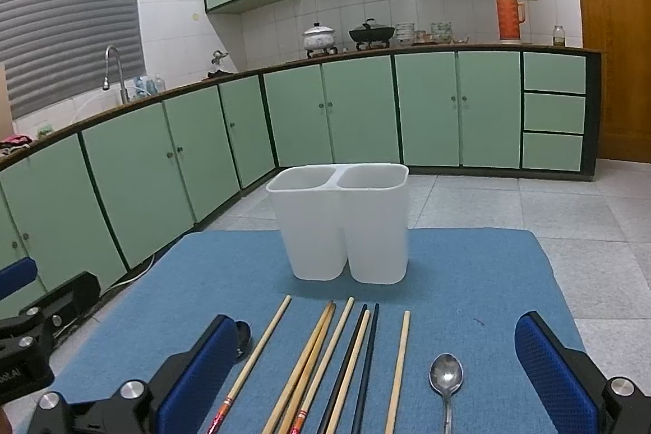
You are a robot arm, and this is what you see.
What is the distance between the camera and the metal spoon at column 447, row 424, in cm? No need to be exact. 22 cm
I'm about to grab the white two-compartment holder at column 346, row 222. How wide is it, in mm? 146 mm
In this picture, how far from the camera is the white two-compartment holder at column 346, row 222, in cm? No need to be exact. 37 cm
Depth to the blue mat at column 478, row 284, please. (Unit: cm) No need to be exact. 37 cm
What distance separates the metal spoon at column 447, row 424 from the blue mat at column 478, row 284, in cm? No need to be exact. 18 cm
